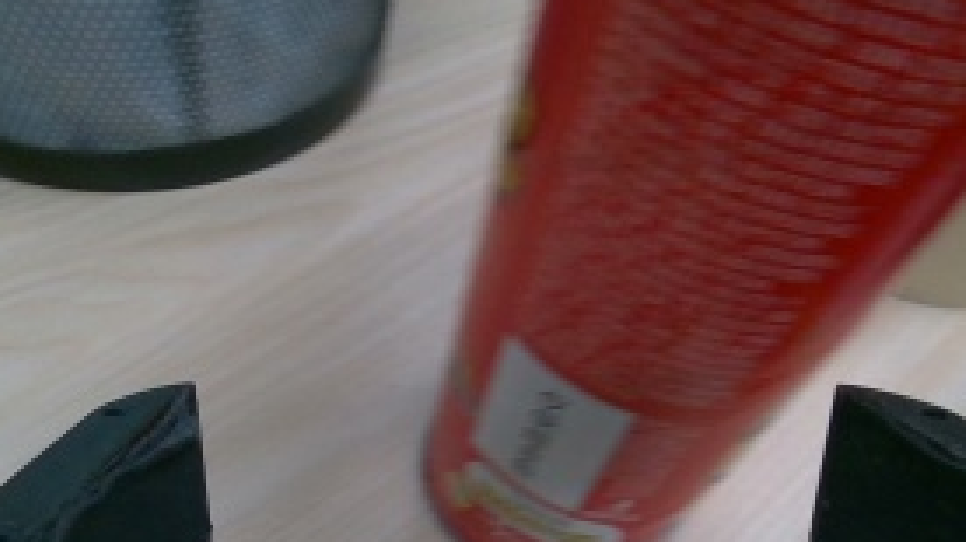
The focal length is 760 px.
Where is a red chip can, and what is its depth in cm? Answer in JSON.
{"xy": [771, 110], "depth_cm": 8.6}
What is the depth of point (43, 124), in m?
0.224
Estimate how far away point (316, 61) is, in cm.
25.1
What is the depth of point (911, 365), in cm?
25.3
